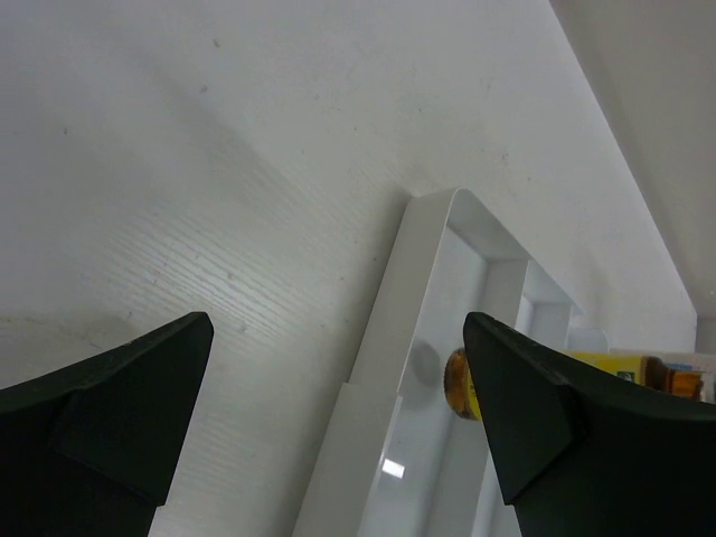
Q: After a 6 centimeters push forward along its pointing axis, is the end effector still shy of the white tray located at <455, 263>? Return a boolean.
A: true
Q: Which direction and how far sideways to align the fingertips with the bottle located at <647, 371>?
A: right 13.4 centimeters
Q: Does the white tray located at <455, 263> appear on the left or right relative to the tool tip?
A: right
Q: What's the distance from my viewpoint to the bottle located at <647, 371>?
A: 18.7 centimeters
